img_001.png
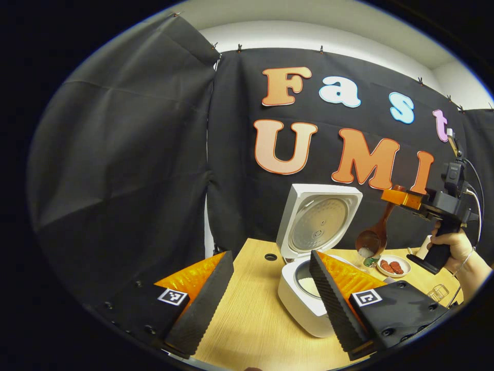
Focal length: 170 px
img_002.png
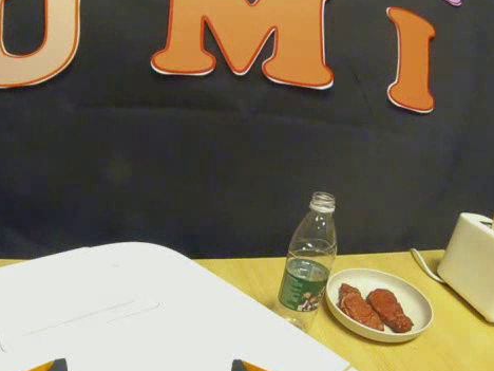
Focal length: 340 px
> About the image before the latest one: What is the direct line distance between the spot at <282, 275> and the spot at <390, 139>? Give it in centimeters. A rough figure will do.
89 cm
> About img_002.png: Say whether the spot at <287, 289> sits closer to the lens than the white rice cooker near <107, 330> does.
no
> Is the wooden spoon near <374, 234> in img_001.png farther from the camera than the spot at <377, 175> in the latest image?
no
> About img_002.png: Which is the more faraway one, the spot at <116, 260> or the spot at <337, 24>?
the spot at <337, 24>
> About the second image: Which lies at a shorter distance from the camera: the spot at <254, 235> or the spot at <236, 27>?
the spot at <236, 27>
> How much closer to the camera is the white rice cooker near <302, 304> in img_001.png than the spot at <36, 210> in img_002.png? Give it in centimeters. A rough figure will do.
37 cm
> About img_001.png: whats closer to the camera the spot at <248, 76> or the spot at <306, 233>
the spot at <306, 233>
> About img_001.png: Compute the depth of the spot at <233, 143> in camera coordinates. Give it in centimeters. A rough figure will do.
90 cm
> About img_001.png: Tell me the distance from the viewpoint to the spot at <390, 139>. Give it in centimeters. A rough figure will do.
59 cm
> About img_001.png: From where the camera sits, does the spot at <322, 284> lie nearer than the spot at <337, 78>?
yes
